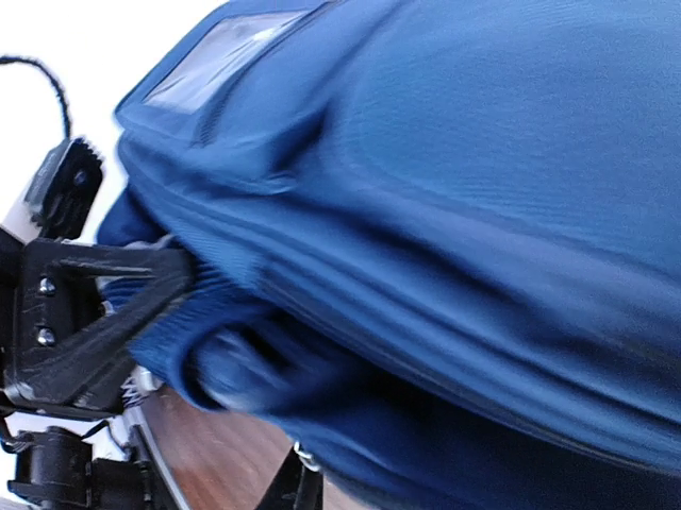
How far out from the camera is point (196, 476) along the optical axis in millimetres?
267

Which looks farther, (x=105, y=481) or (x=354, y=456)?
(x=105, y=481)

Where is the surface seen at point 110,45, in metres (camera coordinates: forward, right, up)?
(0.389, -0.345, 0.305)

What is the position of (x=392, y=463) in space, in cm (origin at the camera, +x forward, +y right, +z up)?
(7.0, 1.0, -4.7)

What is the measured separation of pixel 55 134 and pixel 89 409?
1.446 feet

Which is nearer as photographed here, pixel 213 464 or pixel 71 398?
pixel 71 398

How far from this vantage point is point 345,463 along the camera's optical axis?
0.241 ft

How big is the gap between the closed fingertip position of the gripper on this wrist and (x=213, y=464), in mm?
237

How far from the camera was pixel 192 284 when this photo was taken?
0.403ft

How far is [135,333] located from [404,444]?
9.8 cm

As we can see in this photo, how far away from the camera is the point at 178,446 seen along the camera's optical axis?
0.997 ft

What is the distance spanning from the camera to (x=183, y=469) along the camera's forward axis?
284 millimetres

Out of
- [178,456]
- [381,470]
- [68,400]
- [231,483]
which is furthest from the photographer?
[178,456]

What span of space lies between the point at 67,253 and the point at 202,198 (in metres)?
0.067

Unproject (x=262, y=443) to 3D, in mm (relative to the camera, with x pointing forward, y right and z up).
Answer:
(230, -60, -137)

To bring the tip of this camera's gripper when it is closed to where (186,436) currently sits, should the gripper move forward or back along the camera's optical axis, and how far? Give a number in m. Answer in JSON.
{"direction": "forward", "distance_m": 0.208}

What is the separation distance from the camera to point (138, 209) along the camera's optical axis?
0.502 ft

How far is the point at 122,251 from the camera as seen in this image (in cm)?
12.2

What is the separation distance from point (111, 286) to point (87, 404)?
0.170 feet

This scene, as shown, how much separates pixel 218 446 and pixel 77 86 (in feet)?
1.613

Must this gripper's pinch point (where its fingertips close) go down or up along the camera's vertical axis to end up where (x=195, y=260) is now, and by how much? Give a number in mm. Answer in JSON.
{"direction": "up", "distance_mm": 52}

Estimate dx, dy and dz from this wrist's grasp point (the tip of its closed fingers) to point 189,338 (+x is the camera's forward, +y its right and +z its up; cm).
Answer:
(1.2, -5.0, 2.8)

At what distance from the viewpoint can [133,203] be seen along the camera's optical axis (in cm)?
15.5

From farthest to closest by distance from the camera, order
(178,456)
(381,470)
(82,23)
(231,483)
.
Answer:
(82,23), (178,456), (231,483), (381,470)

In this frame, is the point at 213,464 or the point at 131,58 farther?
the point at 131,58

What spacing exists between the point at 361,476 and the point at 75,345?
0.103m

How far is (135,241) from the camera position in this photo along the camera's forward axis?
15.1 cm
